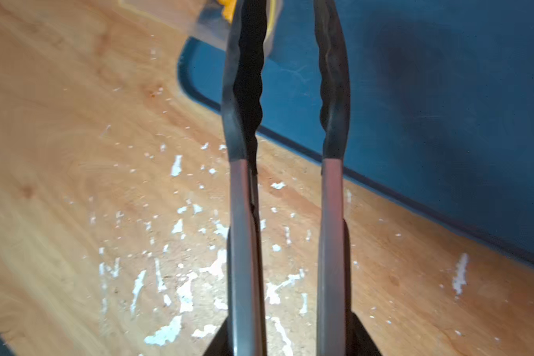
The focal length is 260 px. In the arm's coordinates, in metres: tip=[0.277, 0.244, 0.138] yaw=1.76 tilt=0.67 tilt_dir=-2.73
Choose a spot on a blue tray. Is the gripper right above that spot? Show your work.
Blue tray: at (514, 49)
Spot straight below the gripper: (293, 328)
Gap right in the image: about 0.156 m
Gap up in the image: about 0.166 m
Image right, in the arm's axes = (cos(yaw), sin(yaw)) = (cos(1.76), sin(1.76)) = (-0.188, 0.982)
Image up, in the arm's axes = (-sin(yaw), cos(yaw)) = (-0.982, -0.188)
Move = gap right * image right + gap up * image up = 0.156 * (-0.188, 0.982) + 0.166 * (-0.982, -0.188) = (-0.192, 0.122) m
Goal = tip + move = (0.277, 0.244) + (-0.192, 0.122) = (0.085, 0.366) m
Distance to move = sqrt((-0.192)^2 + 0.122^2) = 0.227 m
Lined up (within 0.02 m)? 0.227 >= 0.02, so no
